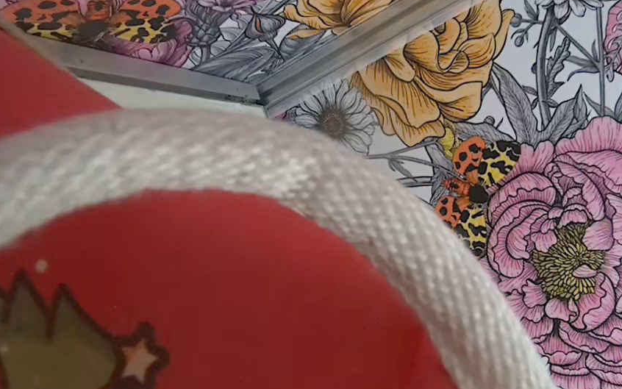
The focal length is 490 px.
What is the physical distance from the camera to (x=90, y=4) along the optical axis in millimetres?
445

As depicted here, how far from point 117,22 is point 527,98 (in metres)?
0.476

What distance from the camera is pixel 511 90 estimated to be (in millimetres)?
640

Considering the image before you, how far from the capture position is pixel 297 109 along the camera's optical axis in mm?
777

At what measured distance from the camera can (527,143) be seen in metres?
0.636

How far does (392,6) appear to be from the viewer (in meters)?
0.659

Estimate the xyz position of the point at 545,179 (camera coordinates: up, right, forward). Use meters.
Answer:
(0.020, 0.317, 0.629)

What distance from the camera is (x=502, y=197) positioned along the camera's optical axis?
0.656m

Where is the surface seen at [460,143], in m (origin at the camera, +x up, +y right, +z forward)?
(0.067, 0.211, 0.675)

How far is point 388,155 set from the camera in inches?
28.39

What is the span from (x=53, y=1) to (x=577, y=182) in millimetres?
585

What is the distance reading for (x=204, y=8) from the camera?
51.1 cm

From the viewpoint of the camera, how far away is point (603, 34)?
586mm

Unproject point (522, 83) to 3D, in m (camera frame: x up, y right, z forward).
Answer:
(0.138, 0.282, 0.633)

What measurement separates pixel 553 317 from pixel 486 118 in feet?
0.906
